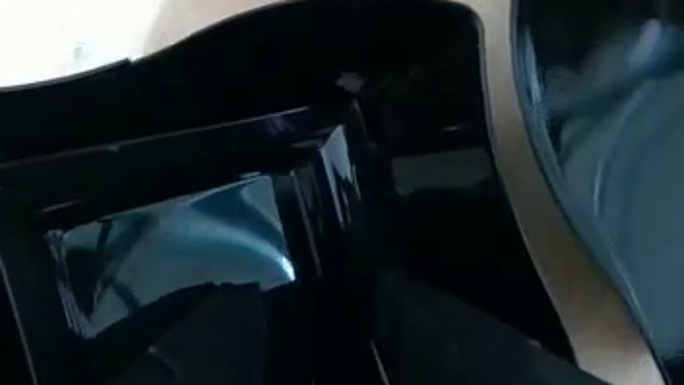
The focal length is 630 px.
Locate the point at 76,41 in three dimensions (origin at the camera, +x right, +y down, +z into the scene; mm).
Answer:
(-43, -24, 95)

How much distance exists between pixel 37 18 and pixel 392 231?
0.234 feet

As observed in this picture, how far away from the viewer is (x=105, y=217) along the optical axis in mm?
115

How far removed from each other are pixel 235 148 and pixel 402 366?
4.9 centimetres

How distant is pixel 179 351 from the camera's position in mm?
73

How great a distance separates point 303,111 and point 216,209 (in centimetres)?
2.5

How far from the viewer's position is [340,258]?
0.385ft

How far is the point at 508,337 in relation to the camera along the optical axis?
81mm

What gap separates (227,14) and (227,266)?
4.7cm

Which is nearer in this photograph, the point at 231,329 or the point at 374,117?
the point at 231,329

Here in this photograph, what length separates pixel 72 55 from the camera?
9.5 cm

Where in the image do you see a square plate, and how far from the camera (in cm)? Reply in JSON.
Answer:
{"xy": [138, 242], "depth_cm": 11.7}

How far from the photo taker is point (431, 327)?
0.281 ft

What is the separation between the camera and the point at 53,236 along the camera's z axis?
0.11 meters

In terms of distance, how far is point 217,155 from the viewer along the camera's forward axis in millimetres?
116

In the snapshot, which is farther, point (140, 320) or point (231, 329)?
point (140, 320)

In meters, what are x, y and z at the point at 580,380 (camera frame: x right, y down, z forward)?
(0.025, 0.020, 0.071)
